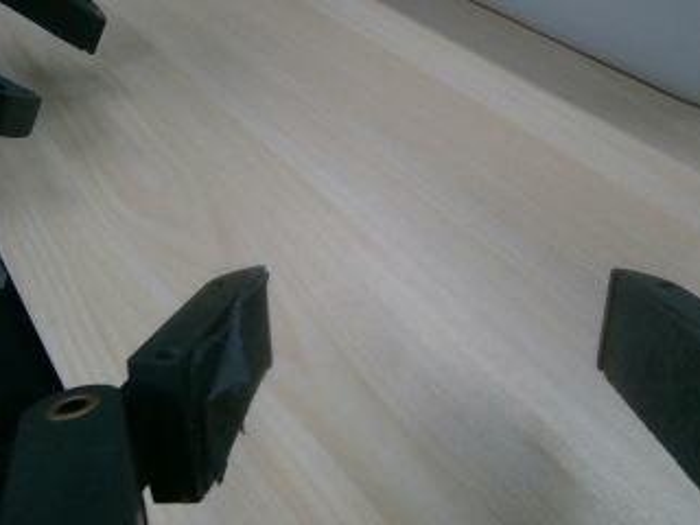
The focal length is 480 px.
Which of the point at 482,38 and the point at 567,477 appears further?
the point at 482,38

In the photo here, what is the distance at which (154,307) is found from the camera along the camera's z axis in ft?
0.58

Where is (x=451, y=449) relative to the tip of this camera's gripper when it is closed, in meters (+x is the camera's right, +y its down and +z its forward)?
(0.011, 0.047, 0.022)

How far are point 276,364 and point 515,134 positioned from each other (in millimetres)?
132

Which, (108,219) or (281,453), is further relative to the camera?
(108,219)

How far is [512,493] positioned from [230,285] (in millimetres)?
94

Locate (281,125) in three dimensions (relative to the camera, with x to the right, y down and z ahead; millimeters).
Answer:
(-31, -63, 221)

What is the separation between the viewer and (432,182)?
7.37 inches

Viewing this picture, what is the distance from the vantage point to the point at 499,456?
0.13m

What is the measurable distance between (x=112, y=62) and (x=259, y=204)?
148 millimetres

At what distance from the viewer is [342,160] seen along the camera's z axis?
20.2cm

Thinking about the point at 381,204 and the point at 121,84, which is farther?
the point at 121,84

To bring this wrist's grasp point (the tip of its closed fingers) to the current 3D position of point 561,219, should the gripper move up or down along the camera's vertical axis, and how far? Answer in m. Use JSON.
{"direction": "up", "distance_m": 0.022}

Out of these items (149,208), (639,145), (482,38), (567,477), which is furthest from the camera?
(482,38)

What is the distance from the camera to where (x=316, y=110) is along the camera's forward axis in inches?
8.77

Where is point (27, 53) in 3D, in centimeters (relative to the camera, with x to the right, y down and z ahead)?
(-18.5, -12.1, 29.0)

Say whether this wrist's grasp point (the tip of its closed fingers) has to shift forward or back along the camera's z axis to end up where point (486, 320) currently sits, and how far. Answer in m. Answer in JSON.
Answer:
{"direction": "forward", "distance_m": 0.041}

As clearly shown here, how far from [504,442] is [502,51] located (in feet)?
0.59

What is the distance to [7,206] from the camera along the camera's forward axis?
0.22 m

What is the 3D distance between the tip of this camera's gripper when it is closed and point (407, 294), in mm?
52

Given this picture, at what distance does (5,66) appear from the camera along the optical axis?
0.938 feet

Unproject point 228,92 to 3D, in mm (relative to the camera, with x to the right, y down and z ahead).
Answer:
(-59, -84, 241)

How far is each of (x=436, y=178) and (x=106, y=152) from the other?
15.5 centimetres

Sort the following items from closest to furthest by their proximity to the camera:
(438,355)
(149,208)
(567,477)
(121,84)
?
(567,477), (438,355), (149,208), (121,84)

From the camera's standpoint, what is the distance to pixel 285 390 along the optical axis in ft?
0.50

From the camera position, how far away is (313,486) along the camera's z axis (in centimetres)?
13.5

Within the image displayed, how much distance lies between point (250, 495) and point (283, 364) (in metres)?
0.04
